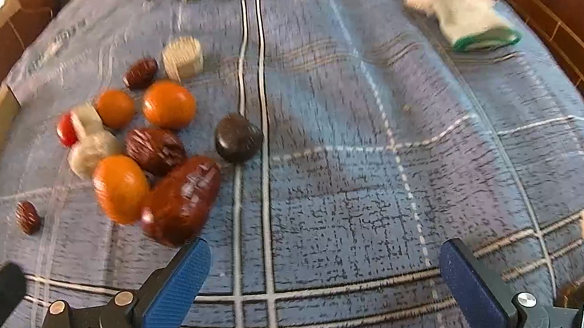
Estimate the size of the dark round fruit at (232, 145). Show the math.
Actual size ≈ 2.3 cm
Endpoints: (222, 158), (250, 122)
Size in pixels = √((250 − 222)² + (158 − 122)²) = 46 px
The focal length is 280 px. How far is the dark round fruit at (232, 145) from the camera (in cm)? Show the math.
Depth = focal length × actual size ÷ size in pixels = 280 × 2.3 ÷ 46 = 14.0 cm
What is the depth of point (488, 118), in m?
0.157
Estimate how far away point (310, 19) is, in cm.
20.8
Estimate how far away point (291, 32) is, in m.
0.201
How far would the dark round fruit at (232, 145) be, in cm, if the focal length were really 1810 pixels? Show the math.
Depth = focal length × actual size ÷ size in pixels = 1810 × 2.3 ÷ 46 = 90.5 cm
